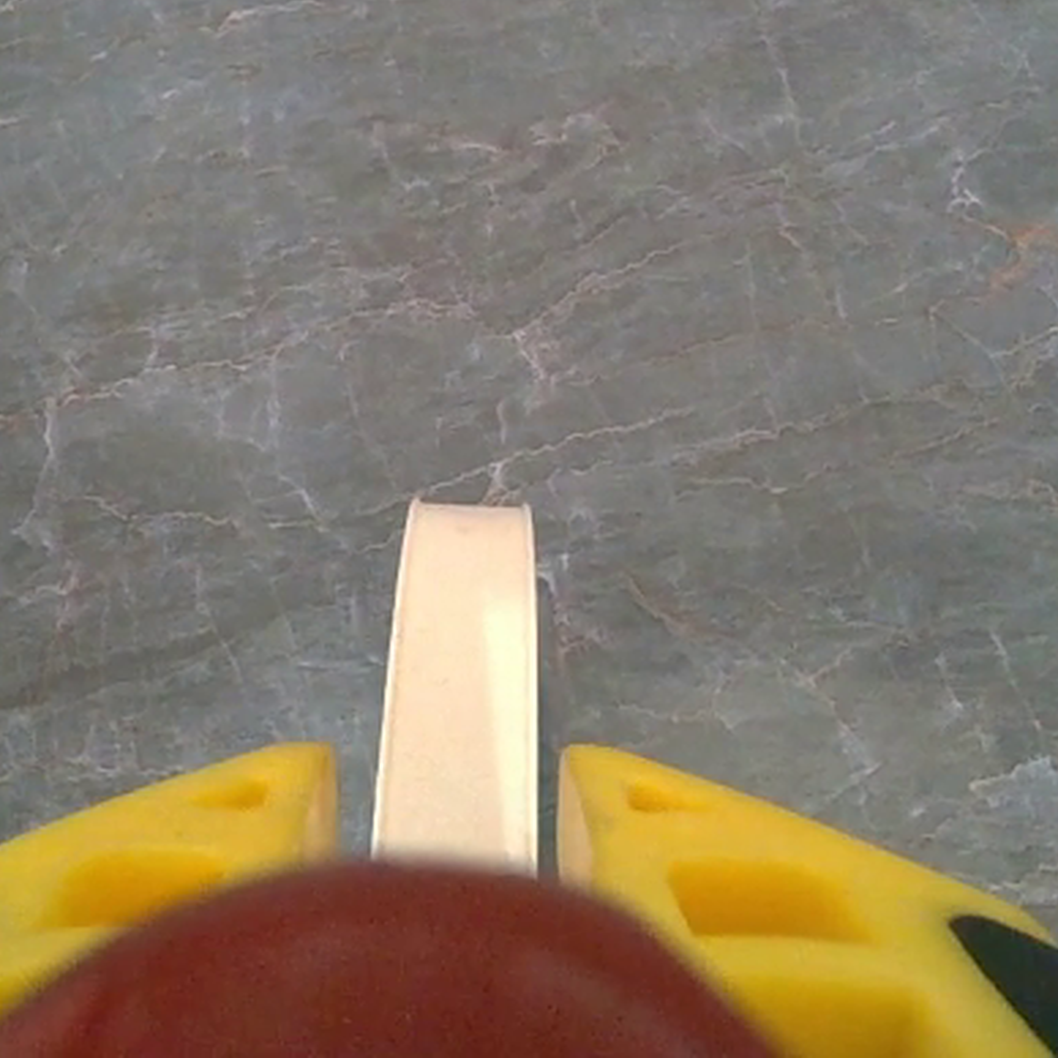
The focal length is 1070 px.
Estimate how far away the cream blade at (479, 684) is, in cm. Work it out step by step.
True size ≈ 2.5 cm
Edges: (388, 678), (538, 689)
Size in the image = sqrt((538 - 388)^2 + (689 - 678)^2) = 150 px
Distance = focal length * true size / size in the image = 1070 * 2.5 / 150 = 17.8 cm
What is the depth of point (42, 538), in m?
0.30
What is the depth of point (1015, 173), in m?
0.33
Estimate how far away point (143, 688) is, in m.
0.28
